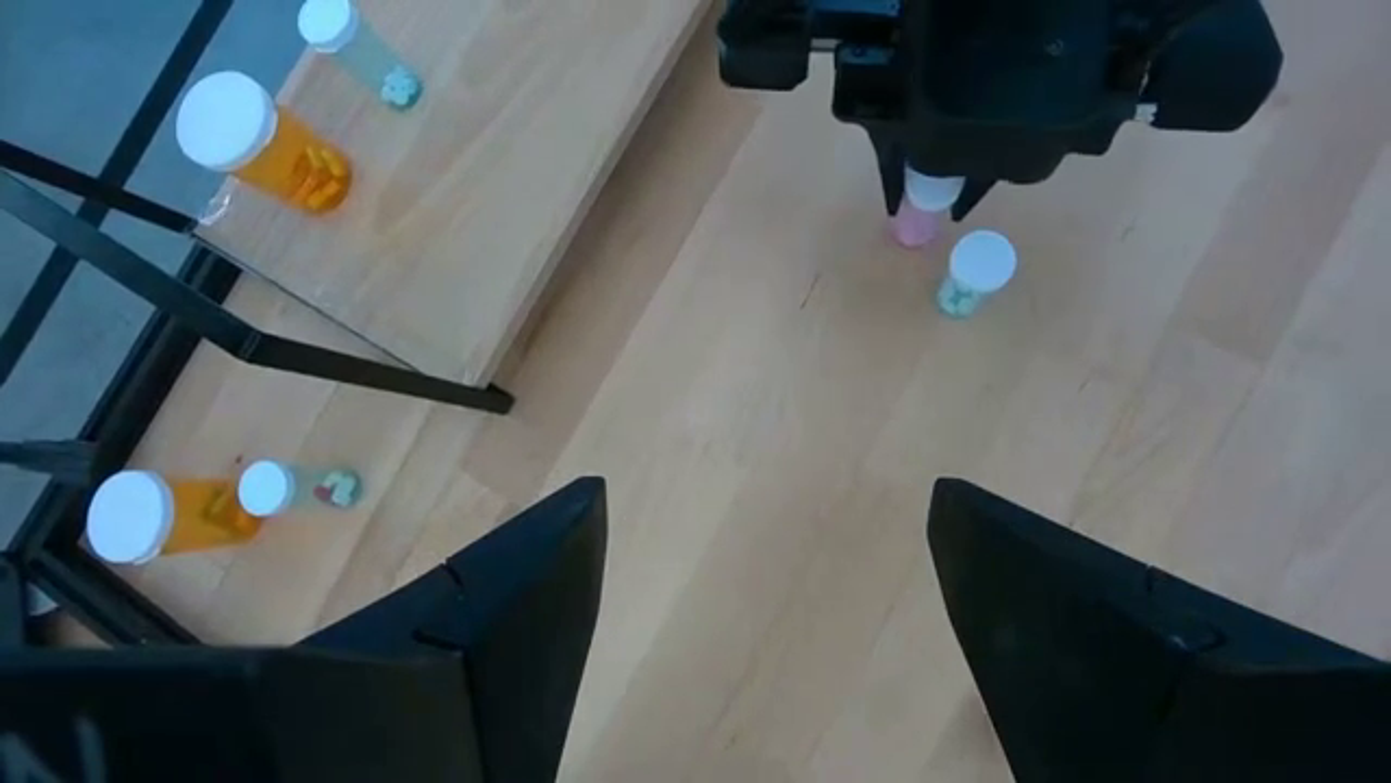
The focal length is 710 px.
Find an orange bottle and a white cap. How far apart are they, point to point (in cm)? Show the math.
Orange bottle: pixel (244, 138), depth ≈ 31.2 cm
White cap: pixel (133, 501), depth ≈ 34.5 cm
Difference in the image plane ≈ 18.4 cm
Depth difference = 34.5 - 31.2 = 3.3 cm
Straight-line distance = √(difference in the image plane² + depth difference²) = √(18.4² + 3.3²) = 18.7 cm
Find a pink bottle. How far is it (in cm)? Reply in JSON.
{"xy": [929, 192], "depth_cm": 30.3}
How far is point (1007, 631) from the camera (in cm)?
8.3
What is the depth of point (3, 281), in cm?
149.7
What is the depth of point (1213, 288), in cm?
33.9
